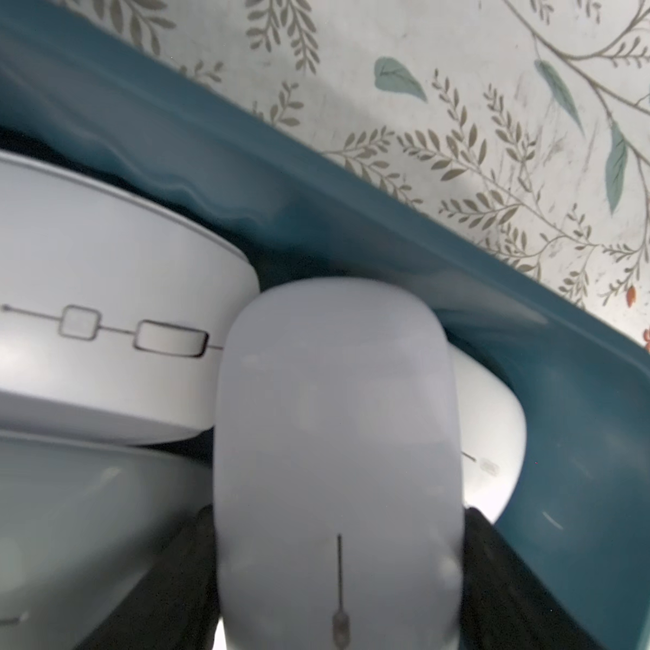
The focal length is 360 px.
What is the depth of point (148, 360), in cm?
8.6
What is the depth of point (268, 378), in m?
0.078
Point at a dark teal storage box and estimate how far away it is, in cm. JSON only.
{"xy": [589, 461], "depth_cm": 12.7}
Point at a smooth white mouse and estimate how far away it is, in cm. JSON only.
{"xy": [40, 305], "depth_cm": 7.6}
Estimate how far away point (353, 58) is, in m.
0.126
